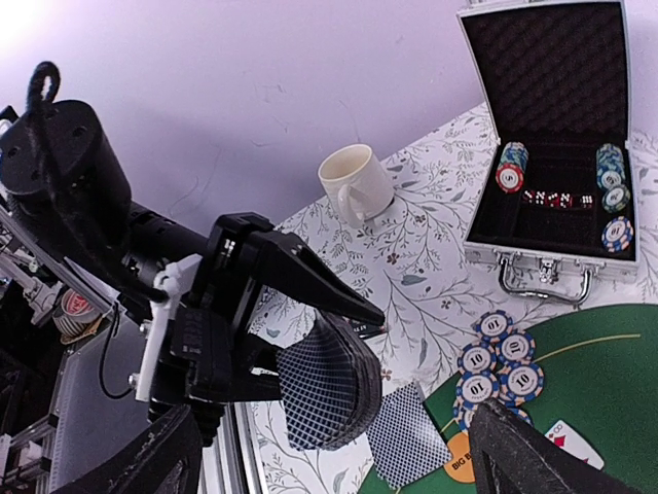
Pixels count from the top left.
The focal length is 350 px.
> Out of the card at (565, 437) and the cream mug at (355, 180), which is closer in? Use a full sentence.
From the camera's viewpoint, the closer of the card at (565, 437) and the cream mug at (355, 180) is the card.
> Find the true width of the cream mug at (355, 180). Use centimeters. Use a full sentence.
A gripper closing on the cream mug at (355, 180) needs an opening of about 9.3 cm.
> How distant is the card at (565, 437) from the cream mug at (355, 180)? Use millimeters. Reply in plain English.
Straight-line distance, the cream mug at (355, 180) to the card at (565, 437): 407 mm.
